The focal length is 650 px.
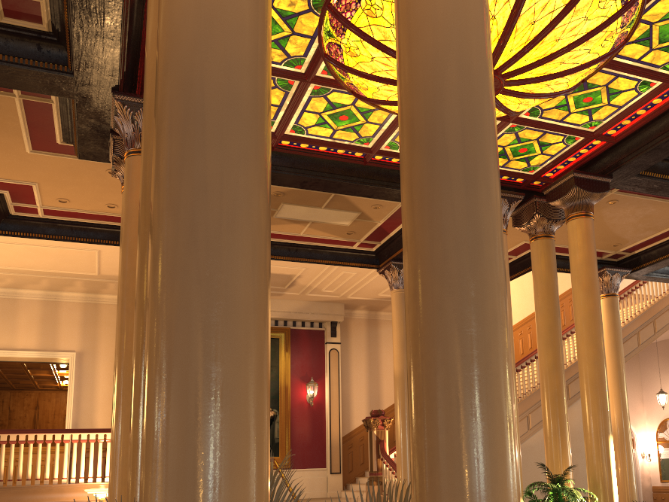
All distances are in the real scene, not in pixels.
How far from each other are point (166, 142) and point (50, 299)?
14.3 m

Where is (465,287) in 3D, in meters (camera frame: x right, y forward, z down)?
(0.42, 2.07, 0.11)

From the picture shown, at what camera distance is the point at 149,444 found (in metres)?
1.71

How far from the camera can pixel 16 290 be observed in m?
14.8

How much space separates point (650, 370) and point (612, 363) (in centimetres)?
859

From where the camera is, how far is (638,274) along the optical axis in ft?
43.3

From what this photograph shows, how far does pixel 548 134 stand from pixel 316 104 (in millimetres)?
2964

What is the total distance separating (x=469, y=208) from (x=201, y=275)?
35.3 inches

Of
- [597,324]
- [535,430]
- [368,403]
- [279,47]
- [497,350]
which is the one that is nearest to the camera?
[497,350]

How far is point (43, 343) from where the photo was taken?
14.6 metres

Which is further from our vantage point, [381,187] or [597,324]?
[381,187]

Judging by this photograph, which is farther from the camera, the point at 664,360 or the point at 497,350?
the point at 664,360

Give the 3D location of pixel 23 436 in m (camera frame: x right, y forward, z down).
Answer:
(-4.94, 10.48, 2.97)

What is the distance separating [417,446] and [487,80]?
1.28 metres

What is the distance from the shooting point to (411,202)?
89.0 inches

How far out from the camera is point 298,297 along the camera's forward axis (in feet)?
52.2

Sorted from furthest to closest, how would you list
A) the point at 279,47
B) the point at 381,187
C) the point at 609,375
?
the point at 609,375, the point at 381,187, the point at 279,47

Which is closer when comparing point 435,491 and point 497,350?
point 435,491

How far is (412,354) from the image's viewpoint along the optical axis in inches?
83.1

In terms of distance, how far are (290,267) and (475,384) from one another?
1175 cm

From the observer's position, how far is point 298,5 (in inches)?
245

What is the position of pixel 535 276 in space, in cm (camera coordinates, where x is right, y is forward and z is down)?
(291, 937, 36)

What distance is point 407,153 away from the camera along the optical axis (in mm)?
2331
